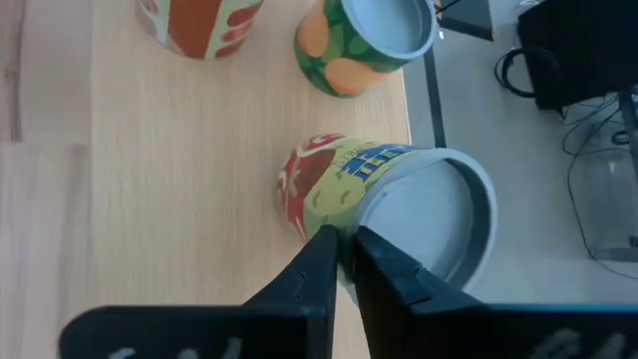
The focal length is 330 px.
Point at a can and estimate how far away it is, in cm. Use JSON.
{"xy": [200, 28], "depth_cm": 15.3}
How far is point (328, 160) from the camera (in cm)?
13.5
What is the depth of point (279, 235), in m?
0.19
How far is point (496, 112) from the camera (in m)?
1.80
